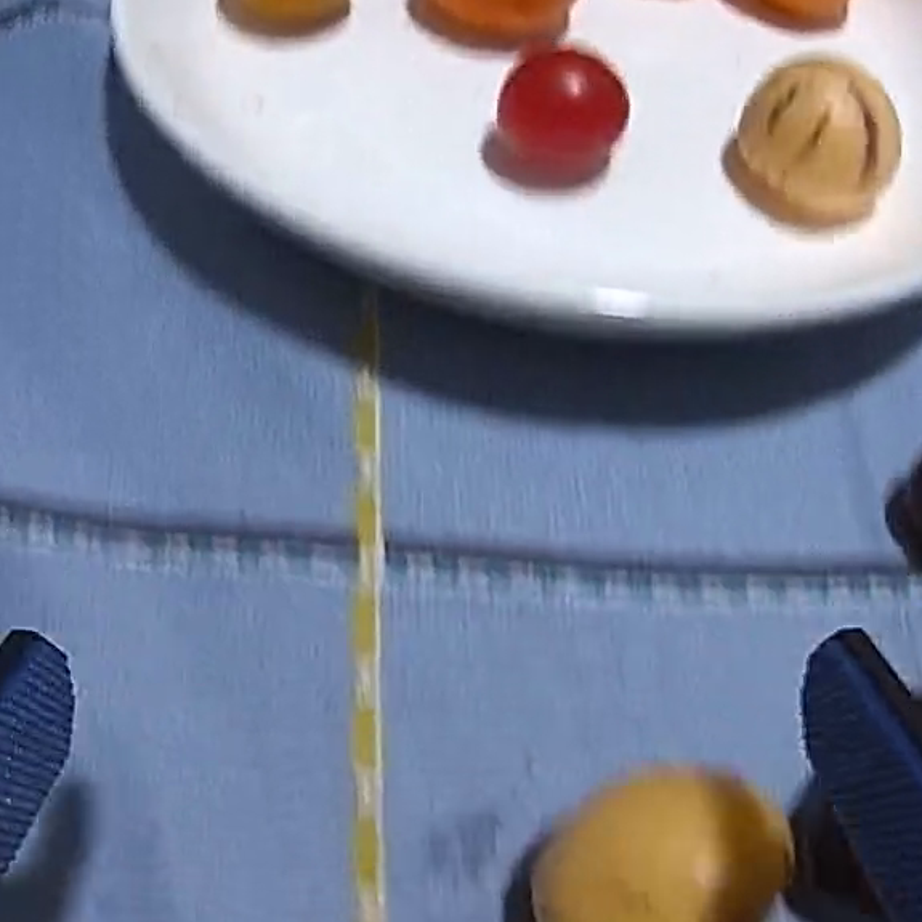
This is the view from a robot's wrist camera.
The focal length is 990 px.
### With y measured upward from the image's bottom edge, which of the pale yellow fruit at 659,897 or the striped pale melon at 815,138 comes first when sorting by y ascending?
the pale yellow fruit

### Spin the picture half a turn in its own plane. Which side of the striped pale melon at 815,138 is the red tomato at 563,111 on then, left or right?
right

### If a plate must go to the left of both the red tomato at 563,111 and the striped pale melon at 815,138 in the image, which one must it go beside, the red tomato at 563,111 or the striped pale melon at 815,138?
the red tomato

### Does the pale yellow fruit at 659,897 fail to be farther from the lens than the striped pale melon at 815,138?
yes

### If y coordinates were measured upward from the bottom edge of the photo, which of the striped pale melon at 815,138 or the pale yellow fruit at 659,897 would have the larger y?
the striped pale melon

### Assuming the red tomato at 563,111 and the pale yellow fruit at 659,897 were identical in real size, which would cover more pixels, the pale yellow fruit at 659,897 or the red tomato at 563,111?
the pale yellow fruit

